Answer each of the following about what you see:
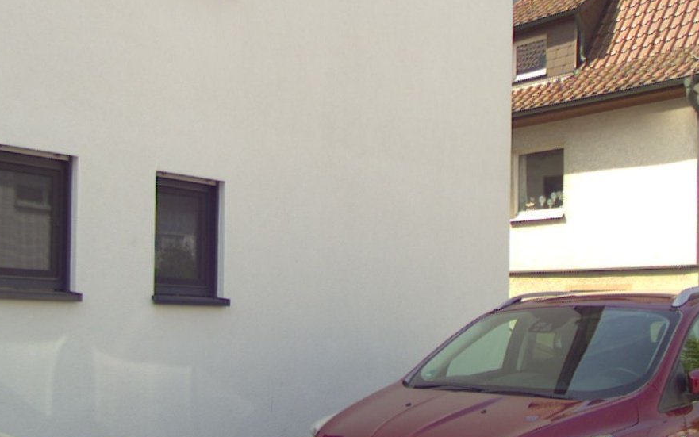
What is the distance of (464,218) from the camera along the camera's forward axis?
8.95 m

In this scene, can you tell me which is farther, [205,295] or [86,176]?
[205,295]

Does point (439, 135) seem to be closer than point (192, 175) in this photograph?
No

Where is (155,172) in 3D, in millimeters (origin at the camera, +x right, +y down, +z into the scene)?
(-1506, -345, 6036)

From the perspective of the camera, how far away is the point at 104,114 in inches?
226

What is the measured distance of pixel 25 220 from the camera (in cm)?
540

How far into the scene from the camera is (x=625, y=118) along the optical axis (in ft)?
48.0

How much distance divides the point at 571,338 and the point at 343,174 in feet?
9.21

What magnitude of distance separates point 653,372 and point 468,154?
17.0 ft

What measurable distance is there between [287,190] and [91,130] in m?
1.94

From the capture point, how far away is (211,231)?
652 cm

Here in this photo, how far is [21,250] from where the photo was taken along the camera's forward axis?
5.31 m

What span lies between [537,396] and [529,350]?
195 cm

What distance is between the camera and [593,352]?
6402mm

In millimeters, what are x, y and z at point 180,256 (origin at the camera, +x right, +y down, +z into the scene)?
(-1387, 291, 6337)

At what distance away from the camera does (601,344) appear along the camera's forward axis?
21.6 ft

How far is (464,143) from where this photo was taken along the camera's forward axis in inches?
357

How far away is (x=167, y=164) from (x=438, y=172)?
3.47 metres

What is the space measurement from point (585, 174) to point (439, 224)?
23.8 feet

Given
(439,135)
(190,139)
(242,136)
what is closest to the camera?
(190,139)

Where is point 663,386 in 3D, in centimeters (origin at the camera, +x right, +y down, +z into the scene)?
(152, 80, 400)

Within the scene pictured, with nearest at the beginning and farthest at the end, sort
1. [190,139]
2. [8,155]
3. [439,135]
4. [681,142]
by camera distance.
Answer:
1. [8,155]
2. [190,139]
3. [439,135]
4. [681,142]

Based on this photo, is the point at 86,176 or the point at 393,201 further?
the point at 393,201
